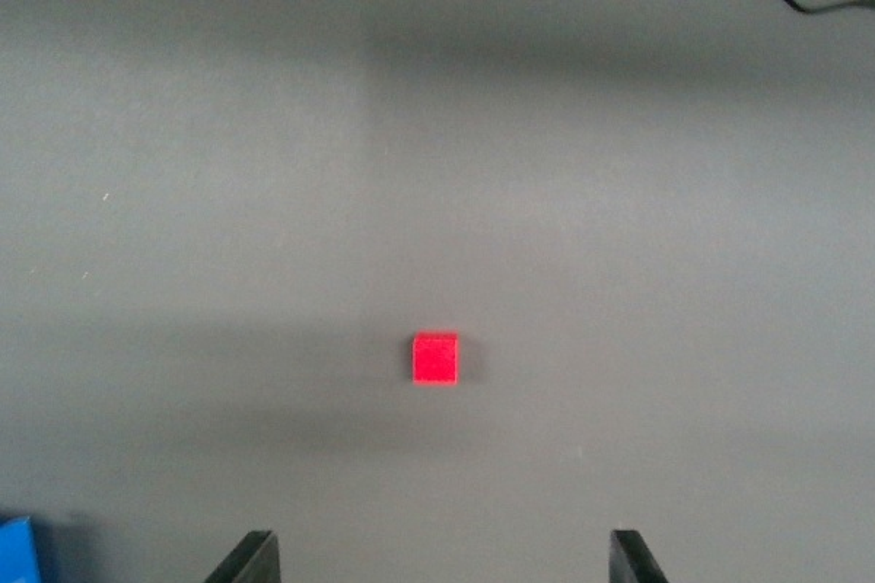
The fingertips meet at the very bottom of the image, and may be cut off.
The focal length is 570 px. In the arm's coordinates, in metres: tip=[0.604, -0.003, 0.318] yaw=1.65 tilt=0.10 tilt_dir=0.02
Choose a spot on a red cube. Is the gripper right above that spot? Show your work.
Red cube: pixel (435, 346)
Spot straight below the gripper: (455, 343)
Error right in the picture: about -0.016 m
Error up in the picture: about -0.003 m
Picture right, in the arm's axes = (cos(yaw), sin(yaw)) = (cos(1.65), sin(1.65)) = (-0.079, 0.997)
Picture up, in the arm's axes = (-sin(yaw), cos(yaw)) = (-0.997, -0.079)
Move = error right * picture right + error up * picture up = -0.016 * (-0.079, 0.997) + (-0.003) * (-0.997, -0.079) = (0.004, -0.016) m
Goal = tip + move = (0.604, -0.003) + (0.004, -0.016) = (0.608, -0.019) m
Distance to move = sqrt(0.004^2 + (-0.016)^2) = 0.016 m
Lined up (within 0.02 m)? 0.016 < 0.02, so yes
